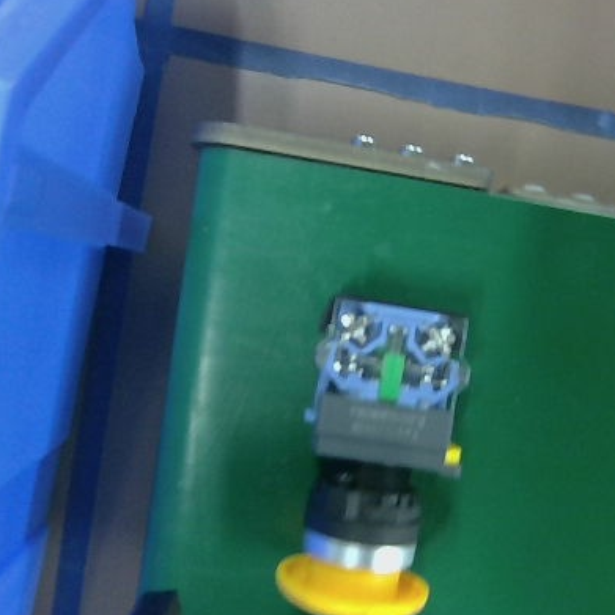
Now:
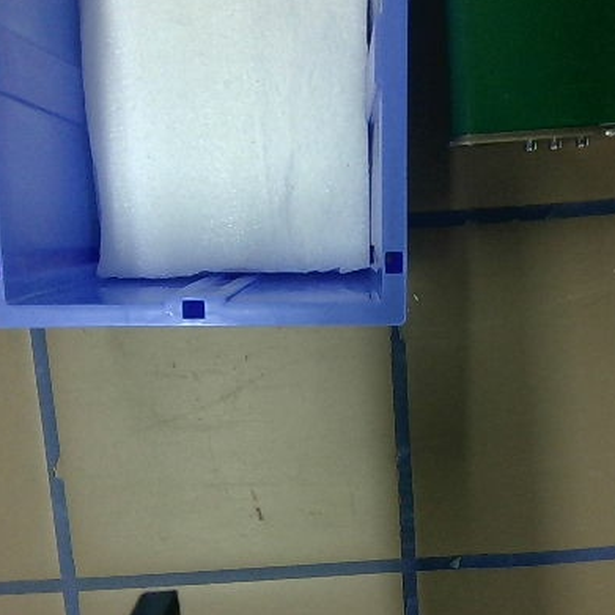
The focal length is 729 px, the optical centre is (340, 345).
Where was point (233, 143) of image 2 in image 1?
out of view
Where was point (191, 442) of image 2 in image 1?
out of view
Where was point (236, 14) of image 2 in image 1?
out of view
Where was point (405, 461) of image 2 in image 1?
out of view
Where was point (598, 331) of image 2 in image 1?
out of view
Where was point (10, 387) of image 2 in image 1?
out of view
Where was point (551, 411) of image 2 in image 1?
out of view
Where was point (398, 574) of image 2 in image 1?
out of view
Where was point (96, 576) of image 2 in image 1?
out of view
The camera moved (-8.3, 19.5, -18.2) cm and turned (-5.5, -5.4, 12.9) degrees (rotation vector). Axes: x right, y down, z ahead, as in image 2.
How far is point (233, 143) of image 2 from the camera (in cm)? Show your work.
Match in image 1: out of view, so can't triangulate
Depth by eye ~ 43.3 cm
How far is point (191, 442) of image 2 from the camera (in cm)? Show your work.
Match in image 1: out of view, so can't triangulate
Depth by eye ~ 49.8 cm
